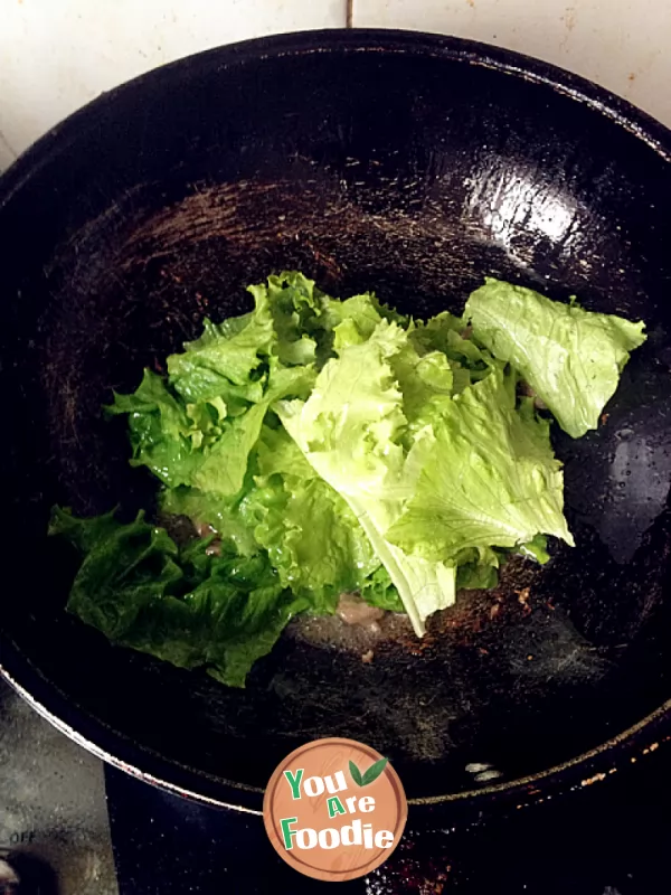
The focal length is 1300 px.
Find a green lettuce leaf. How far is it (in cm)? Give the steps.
Location: (370, 457)
Edge pixels: (337, 331), (422, 631)
Size in pixels = √((422 - 337)² + (631 - 331)²) = 312 px
Physical size ≈ 13.5 cm
Depth = focal length · physical size / size in pixels = 1300 · 13.5 / 312 = 56.2 cm
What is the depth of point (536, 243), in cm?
64.6
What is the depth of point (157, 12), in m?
0.631
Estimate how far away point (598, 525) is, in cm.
62.1
